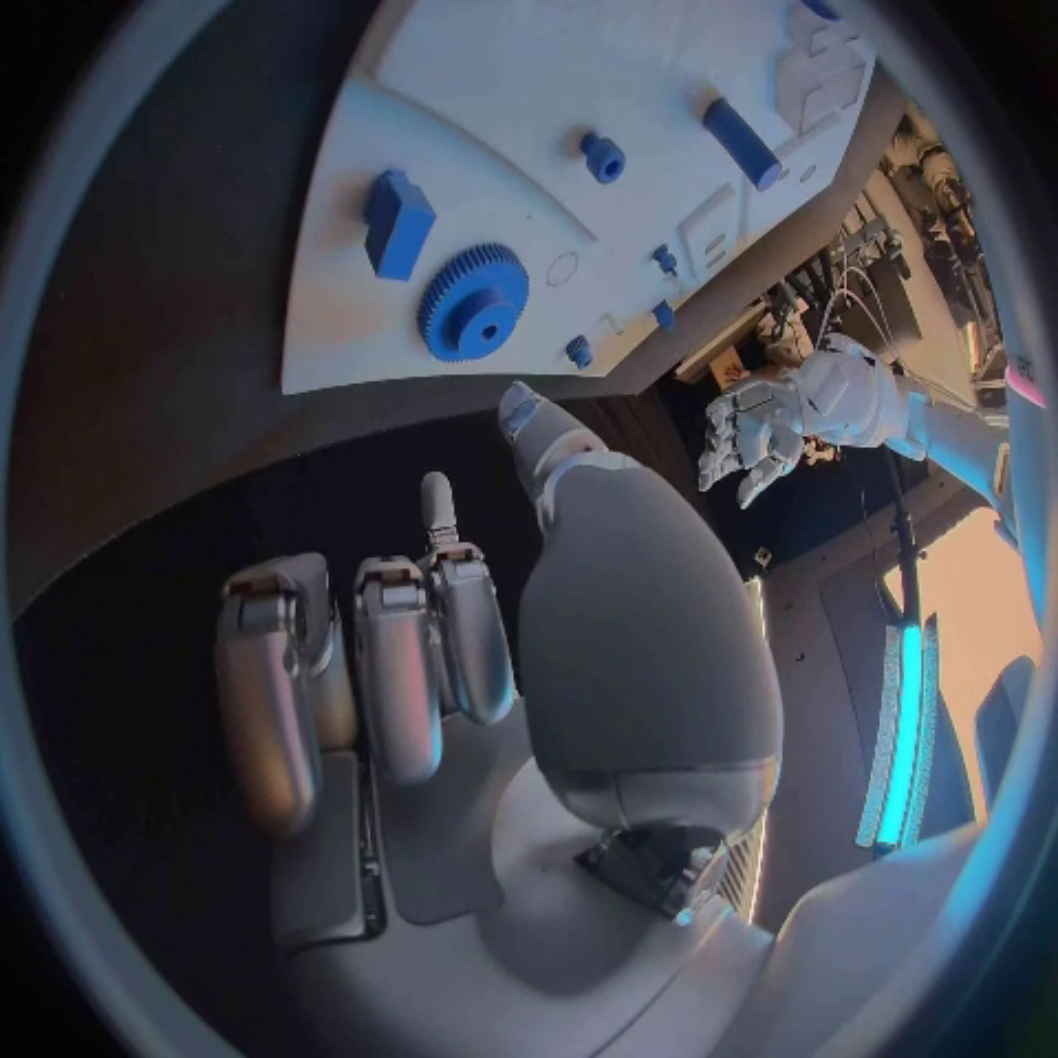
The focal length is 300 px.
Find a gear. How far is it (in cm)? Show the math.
Pixel: (474, 300)
Edge pixels: (429, 348), (516, 261)
Size in pixels = √((516 − 429)² + (348 − 261)²) = 123 px
Physical size ≈ 5.5 cm
Distance = focal length × physical size / size in pixels = 300 × 5.5 / 123 = 13.4 cm
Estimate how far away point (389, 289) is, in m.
0.108
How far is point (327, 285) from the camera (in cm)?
8.7
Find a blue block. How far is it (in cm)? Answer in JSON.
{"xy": [400, 221], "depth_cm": 6.3}
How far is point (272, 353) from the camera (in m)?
0.100
